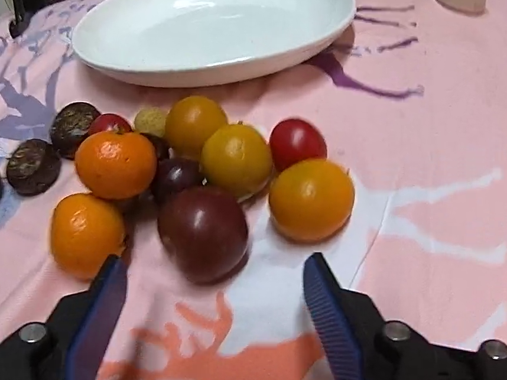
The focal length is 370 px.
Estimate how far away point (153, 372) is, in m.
0.131
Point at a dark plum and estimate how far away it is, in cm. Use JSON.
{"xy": [203, 231], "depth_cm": 14.3}
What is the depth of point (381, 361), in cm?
6.6
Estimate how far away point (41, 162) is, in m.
0.211
